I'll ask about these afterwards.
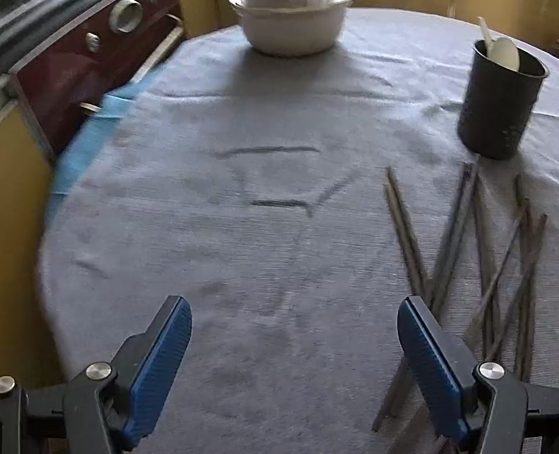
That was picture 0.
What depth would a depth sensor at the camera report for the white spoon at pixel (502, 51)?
22.3cm
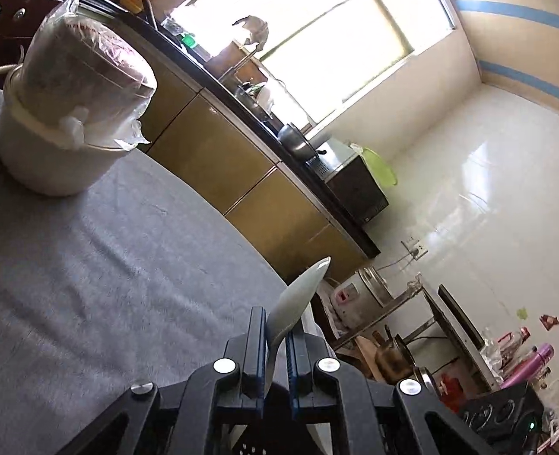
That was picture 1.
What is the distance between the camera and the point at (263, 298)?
43.8cm
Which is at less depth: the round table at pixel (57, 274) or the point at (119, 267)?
the round table at pixel (57, 274)
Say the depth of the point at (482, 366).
48.4cm
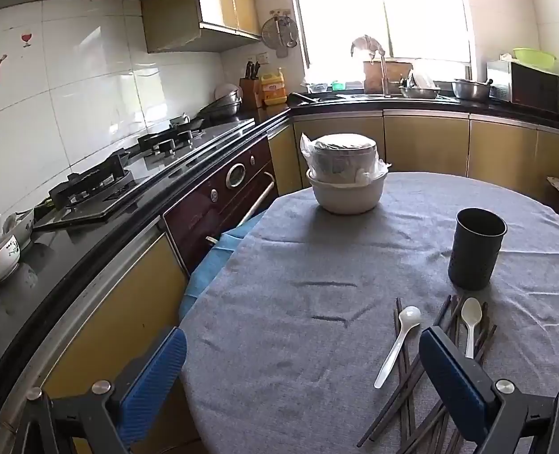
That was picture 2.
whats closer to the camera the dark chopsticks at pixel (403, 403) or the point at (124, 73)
the dark chopsticks at pixel (403, 403)
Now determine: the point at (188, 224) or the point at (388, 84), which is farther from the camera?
the point at (388, 84)
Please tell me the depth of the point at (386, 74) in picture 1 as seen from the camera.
147.4cm
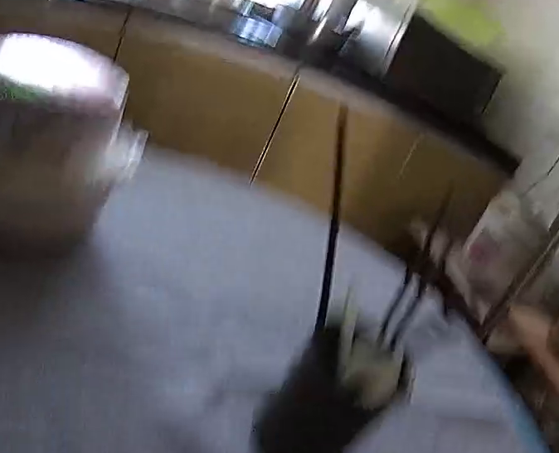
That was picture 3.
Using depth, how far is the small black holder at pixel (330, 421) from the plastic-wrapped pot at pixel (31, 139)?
29.7cm
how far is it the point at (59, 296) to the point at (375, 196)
120.0cm
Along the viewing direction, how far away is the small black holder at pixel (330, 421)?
30.1cm
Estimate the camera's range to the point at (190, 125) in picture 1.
86.1cm
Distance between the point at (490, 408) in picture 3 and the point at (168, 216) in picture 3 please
45.1cm
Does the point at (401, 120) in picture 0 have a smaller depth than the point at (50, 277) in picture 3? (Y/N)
Y
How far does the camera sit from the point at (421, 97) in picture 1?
159.5cm
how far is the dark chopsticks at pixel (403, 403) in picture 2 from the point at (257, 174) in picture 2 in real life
73.6cm
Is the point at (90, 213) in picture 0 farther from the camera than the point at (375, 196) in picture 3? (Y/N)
N
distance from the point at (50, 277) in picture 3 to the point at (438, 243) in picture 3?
125.0cm
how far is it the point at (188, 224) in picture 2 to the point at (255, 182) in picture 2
34.5cm
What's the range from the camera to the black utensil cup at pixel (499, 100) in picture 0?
25.4cm
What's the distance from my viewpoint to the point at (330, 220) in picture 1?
127.8cm
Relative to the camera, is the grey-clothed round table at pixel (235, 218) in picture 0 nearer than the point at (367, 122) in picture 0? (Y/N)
Y
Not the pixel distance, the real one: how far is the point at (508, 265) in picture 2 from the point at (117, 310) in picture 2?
64.1cm
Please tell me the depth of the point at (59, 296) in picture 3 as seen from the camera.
38.4cm
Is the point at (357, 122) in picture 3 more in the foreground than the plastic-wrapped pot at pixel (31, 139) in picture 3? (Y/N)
N
